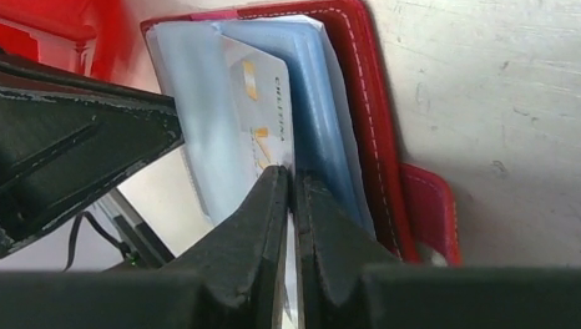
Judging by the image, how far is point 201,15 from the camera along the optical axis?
192mm

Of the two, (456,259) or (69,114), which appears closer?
(456,259)

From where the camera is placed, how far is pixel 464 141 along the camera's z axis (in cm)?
11.0

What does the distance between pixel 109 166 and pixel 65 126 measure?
23mm

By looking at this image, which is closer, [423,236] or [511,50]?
[511,50]

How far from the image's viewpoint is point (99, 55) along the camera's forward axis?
0.289 metres

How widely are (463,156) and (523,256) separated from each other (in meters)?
0.023

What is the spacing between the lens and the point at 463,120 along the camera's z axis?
0.107 metres

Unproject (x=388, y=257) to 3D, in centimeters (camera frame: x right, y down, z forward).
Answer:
(1.6, 1.5, 9.0)

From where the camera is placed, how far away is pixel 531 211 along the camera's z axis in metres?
0.102

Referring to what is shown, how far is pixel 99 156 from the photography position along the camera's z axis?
0.213 meters

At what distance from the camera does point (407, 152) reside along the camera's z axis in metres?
0.127

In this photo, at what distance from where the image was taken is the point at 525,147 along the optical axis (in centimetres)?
9.7

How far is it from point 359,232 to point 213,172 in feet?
0.453

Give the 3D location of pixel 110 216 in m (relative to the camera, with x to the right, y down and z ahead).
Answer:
(-0.211, 0.060, 0.647)

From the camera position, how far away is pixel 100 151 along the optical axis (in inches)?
8.36

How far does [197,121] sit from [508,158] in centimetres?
13.7

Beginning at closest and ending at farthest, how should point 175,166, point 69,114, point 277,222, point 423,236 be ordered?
1. point 277,222
2. point 423,236
3. point 69,114
4. point 175,166

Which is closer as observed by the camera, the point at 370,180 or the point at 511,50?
the point at 511,50

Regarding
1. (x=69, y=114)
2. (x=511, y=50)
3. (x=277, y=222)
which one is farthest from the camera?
(x=69, y=114)

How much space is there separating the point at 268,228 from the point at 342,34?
50mm

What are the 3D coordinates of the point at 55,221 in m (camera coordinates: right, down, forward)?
(-0.089, 0.021, 0.210)
